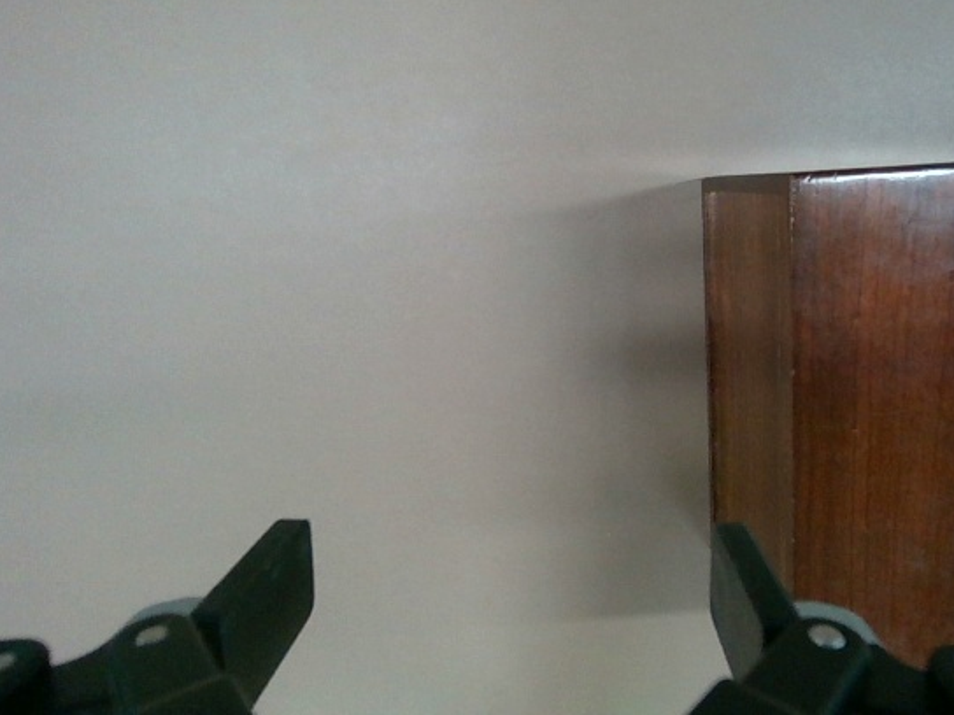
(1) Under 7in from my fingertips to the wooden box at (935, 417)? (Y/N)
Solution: N
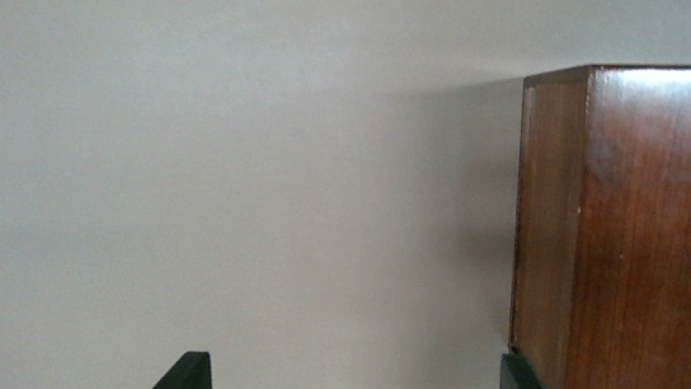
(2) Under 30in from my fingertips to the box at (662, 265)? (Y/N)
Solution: Y
